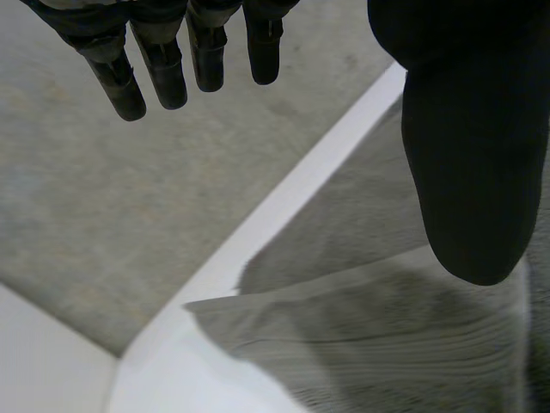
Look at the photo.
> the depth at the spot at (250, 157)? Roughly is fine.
Approx. 27 inches.
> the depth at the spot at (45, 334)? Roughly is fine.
Approx. 23 inches.
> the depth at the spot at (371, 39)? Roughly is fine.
Approx. 28 inches.
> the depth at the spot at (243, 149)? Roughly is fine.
Approx. 27 inches.
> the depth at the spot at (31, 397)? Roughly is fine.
Approx. 18 inches.
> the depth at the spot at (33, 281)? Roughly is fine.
Approx. 24 inches.
